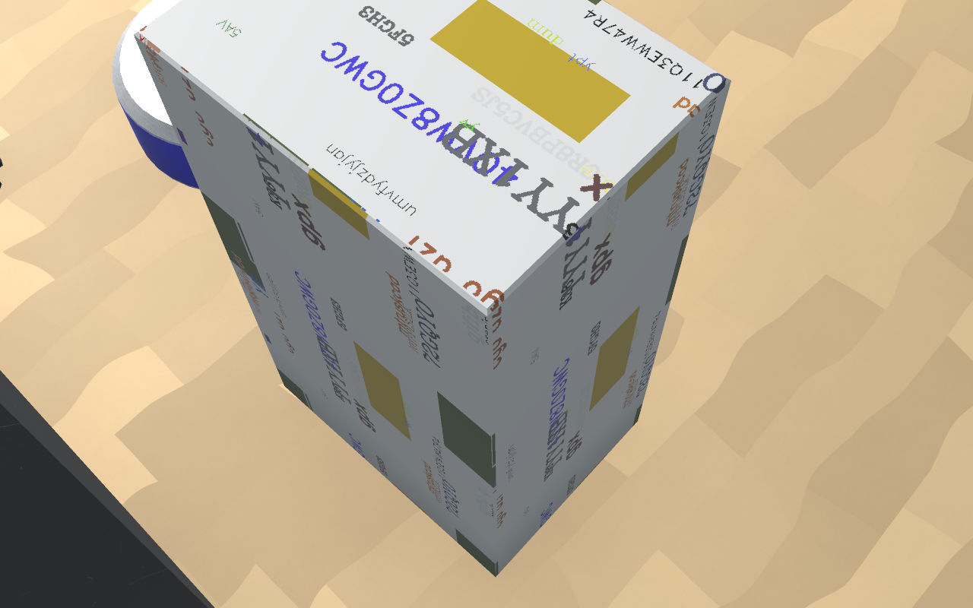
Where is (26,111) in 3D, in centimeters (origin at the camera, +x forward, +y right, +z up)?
(41.8, -18.0, 7.5)

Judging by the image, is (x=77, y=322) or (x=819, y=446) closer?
(x=819, y=446)

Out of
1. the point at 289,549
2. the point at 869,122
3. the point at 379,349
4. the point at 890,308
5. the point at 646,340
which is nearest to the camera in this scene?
the point at 379,349

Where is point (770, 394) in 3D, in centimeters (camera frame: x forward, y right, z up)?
(35.4, 9.4, -3.0)

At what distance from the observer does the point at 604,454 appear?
1.118ft

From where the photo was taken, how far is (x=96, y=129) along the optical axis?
16.26 inches

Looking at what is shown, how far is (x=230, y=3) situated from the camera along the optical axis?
0.706ft

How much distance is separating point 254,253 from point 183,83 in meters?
0.061

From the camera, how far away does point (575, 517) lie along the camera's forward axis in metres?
0.335

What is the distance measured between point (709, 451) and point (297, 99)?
19.8cm

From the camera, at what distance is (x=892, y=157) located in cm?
40.0

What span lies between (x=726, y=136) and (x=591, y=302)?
0.206 metres

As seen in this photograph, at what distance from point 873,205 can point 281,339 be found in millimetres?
221

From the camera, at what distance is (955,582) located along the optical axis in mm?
323

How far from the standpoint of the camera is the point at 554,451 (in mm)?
282

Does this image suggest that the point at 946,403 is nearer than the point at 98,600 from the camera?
No

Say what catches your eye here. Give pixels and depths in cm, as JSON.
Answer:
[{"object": "box", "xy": [449, 225], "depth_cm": 18.8}]

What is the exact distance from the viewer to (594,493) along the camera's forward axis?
0.339 metres
